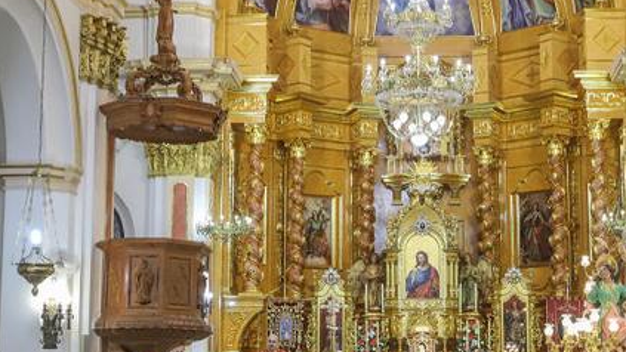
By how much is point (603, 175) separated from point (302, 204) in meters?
5.71

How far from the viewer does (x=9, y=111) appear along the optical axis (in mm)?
13015

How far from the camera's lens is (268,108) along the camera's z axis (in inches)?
875

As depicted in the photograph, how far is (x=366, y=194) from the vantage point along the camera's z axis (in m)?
23.5

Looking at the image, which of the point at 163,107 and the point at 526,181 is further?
the point at 526,181

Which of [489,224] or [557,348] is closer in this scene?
[557,348]

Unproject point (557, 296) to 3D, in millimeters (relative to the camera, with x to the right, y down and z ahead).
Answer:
(4482, 2213, 21640)

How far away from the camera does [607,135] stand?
2120 centimetres

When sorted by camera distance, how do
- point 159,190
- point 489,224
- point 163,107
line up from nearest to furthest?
point 163,107, point 159,190, point 489,224

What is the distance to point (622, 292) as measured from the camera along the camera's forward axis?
1758 centimetres

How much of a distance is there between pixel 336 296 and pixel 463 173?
348 cm

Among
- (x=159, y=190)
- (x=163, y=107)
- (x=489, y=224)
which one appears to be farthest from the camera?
(x=489, y=224)

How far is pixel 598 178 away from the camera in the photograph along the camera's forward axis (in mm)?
21093

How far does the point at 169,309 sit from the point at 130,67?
7.10 m

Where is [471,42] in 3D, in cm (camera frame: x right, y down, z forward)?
(317, -268, 2381)

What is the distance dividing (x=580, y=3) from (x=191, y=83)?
37.8 ft

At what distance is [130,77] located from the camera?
12015mm

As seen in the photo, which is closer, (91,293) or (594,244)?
(91,293)

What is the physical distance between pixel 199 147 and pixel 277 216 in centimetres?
364

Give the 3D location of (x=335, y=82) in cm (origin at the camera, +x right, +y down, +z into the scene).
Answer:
(45, -187, 2373)

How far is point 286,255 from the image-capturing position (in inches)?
889

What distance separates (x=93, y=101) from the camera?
13588 mm

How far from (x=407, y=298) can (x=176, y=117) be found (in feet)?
36.9
